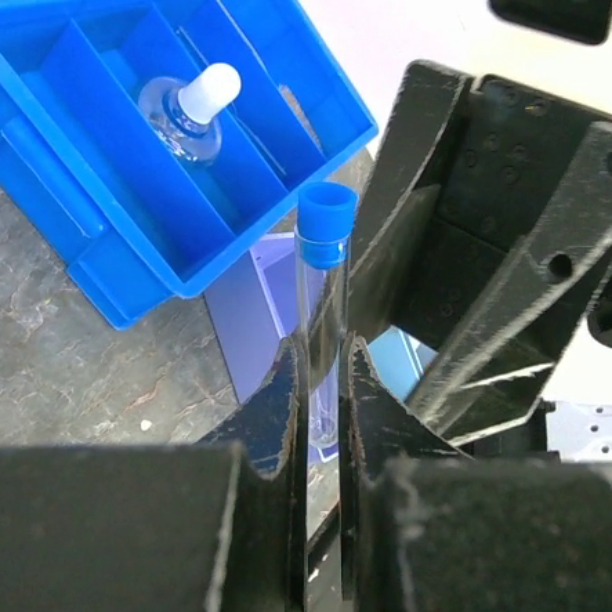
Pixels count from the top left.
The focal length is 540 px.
Tell me the distance from the camera to the blue cap near column 328, row 205. I need it in mm. Leave out the unit. -> 115
how long is the blue cap near column 328, row 205 actually, not in the image
I need it in mm. Leave out the unit. -> 19
The blue cap near column 328, row 205 width, in mm? Leave out the unit. -> 12
